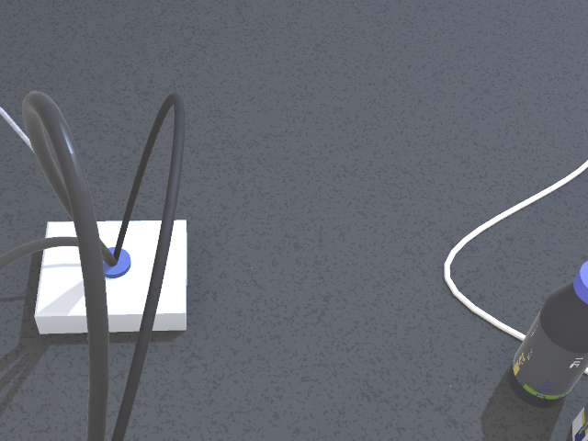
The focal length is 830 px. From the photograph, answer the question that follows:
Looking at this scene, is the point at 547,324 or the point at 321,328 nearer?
the point at 547,324

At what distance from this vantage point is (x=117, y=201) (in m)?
0.73

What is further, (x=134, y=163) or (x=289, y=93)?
(x=289, y=93)

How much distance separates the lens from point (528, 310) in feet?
2.27

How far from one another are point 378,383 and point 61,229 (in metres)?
0.28

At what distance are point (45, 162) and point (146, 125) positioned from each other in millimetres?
351

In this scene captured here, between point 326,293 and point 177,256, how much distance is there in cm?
12.7

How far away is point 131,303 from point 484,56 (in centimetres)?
48.6

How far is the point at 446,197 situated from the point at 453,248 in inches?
2.46

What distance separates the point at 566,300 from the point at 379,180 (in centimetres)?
25.4

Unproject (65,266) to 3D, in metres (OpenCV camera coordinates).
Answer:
(-0.179, 0.036, 0.651)

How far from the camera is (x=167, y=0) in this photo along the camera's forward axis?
36.12 inches

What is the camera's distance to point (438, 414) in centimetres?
62.7

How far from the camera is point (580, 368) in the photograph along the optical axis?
59.1 centimetres

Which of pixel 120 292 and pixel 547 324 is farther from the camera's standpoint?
pixel 120 292

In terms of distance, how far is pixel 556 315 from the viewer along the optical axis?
1.857ft

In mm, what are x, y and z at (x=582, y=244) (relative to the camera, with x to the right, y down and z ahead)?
(258, 22, 742)

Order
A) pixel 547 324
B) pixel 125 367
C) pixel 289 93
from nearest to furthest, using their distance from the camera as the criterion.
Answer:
pixel 547 324
pixel 125 367
pixel 289 93

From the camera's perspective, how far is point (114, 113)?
2.630ft

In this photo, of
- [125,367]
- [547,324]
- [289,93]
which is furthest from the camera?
[289,93]

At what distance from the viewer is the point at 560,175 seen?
0.79m

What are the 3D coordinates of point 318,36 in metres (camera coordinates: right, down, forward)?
(0.026, -0.200, 0.898)

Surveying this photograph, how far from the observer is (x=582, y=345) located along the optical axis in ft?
1.85
